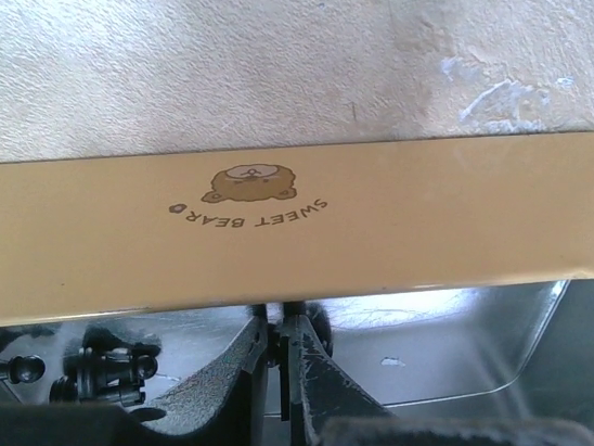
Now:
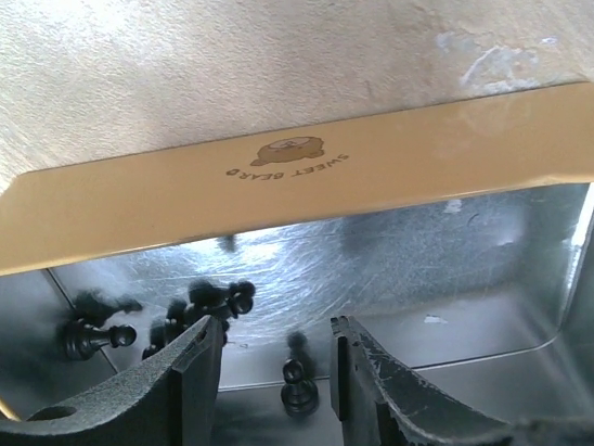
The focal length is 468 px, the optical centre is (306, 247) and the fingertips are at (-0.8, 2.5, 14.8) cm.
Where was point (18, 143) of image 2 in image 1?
out of view
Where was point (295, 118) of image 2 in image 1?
[260, 137]
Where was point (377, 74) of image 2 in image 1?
[366, 96]
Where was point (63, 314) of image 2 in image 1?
out of view
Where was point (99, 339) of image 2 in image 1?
out of view
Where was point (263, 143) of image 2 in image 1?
[219, 167]
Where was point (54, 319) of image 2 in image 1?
out of view
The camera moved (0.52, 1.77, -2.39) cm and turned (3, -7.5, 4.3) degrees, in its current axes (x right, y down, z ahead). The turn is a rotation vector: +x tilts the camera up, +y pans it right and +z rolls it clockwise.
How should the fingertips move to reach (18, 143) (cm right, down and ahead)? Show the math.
Same point in image 1: out of view, so can't triangulate
Estimated depth ~ 13.8 cm
Right of the camera = (x - centre x) * depth / focal length = (18 - 306) * 13.8 / 468 = -8.5 cm
Down from the camera = (y - centre y) * depth / focal length = (143 - 247) * 13.8 / 468 = -3.1 cm
From the fingertips = (right, down, depth) - fingertips = (-8.5, -3.1, 13.8) - (-0.8, 2.5, 14.8) = (-7.7, -5.6, -1.0) cm
Between the fingers? no
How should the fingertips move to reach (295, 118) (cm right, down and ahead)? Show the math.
Same point in image 1: (260, 137)
Lens distortion: small
Without the rotation = (260, 137) rotated by (-3, 7.5, -4.3) degrees = (314, 164)
Shift in y = 164 - 118 = 46 px
Pixels from centre = 164 - 247 = -83 px
Depth = (focal length * move down - pixels from centre * move ahead) / shift = (468 * 1.77 - (-83) * (-2.39)) / 46 = (828.36 - 198.37) / 46 = 629.99 / 46 = 13.7 cm
Right of the camera = (x - centre x) * depth / focal length = (295 - 306) * 13.7 / 468 = -0.3 cm
Down from the camera = (y - centre y) * depth / focal length = (118 - 247) * 13.7 / 468 = -3.8 cm
From the fingertips = (right, down, depth) - fingertips = (-0.3, -3.8, 13.7) - (-0.8, 2.5, 14.8) = (0.5, -6.3, -1.1) cm
Between the fingers? no
